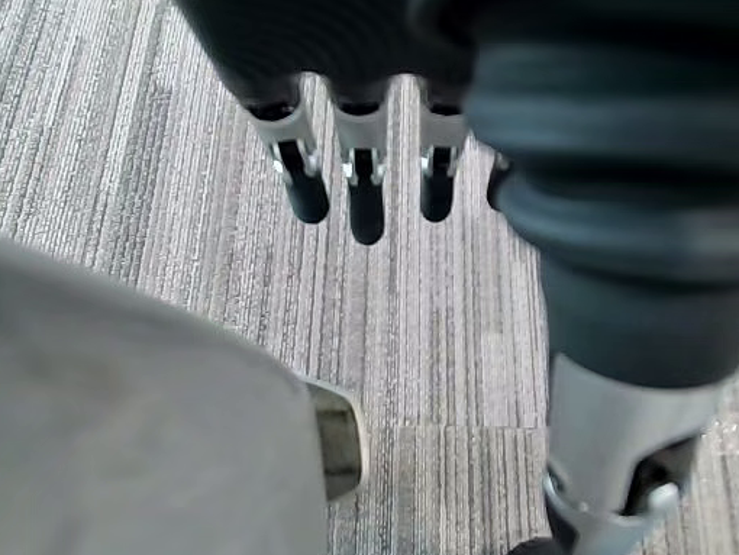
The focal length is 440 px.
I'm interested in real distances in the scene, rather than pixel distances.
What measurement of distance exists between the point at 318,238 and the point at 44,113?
28.2cm

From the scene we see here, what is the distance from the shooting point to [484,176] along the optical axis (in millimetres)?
568

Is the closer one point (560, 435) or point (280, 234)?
point (560, 435)

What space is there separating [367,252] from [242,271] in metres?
0.133

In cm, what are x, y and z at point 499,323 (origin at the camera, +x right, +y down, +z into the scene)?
(15.3, 5.4, 50.1)

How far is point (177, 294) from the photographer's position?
16.85 inches

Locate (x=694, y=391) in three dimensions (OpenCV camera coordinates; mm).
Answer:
(46, 16, 58)

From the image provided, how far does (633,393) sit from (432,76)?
6.1 cm

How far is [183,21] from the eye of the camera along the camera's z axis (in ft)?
1.744

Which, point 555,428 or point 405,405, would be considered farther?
point 405,405

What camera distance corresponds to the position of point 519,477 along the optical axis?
1.462ft

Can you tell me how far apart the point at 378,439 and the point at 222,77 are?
0.389 m

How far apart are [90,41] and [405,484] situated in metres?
0.557

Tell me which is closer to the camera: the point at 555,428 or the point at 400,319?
the point at 555,428

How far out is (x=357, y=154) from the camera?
6.21 inches

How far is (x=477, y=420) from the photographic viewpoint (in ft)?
1.494

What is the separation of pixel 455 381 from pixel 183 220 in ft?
1.065

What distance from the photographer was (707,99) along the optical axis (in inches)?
1.76

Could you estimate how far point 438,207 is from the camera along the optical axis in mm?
175

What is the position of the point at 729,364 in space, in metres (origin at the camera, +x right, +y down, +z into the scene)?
(0.049, 0.012, 0.056)

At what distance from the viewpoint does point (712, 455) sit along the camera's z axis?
51.2 cm
